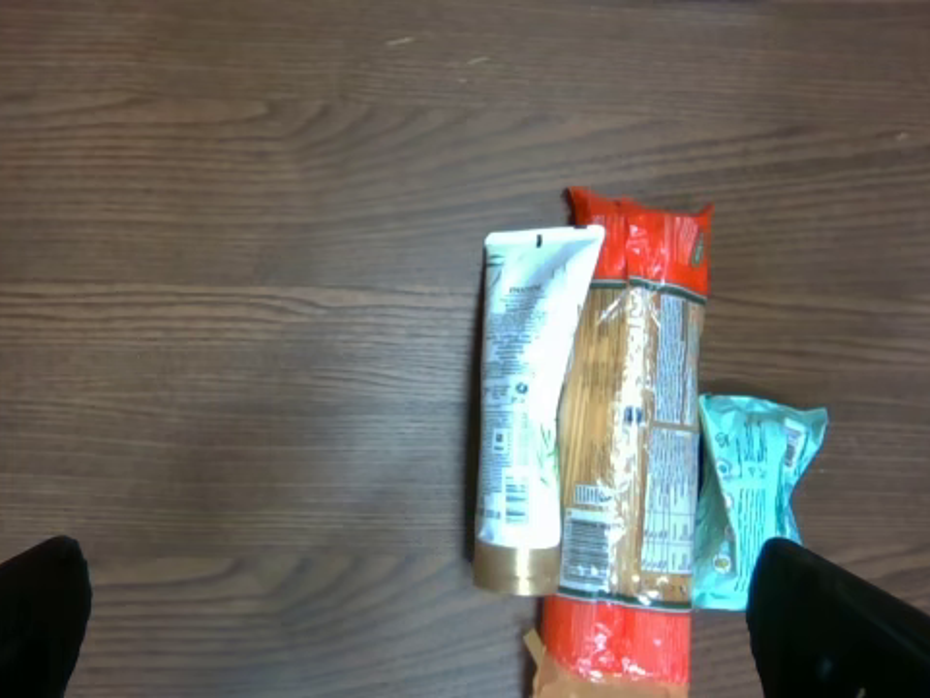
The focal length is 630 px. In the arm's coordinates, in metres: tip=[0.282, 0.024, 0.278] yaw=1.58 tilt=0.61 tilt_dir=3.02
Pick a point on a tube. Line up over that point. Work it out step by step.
Tube: pixel (541, 260)
Where the gripper would land: (362, 478)
Gap right in the image ≈ 0.102 m
Gap up in the image ≈ 0.128 m
Image right, in the arm's axes = (cos(yaw), sin(yaw)) = (cos(1.58), sin(1.58)) = (-0.009, 1.000)
Image up, in the arm's axes = (-sin(yaw), cos(yaw)) = (-1.000, -0.009)
Move = gap right · image right + gap up · image up = 0.102 · (-0.009, 1.000) + 0.128 · (-1.000, -0.009) = (-0.129, 0.101) m
New position = tip + move = (0.282, 0.024) + (-0.129, 0.101) = (0.153, 0.125) m
Length of the move = √((-0.129)² + 0.101²) = 0.164 m
Lined up before the move (within 0.02 m)? 0.164 ≥ 0.02, so no
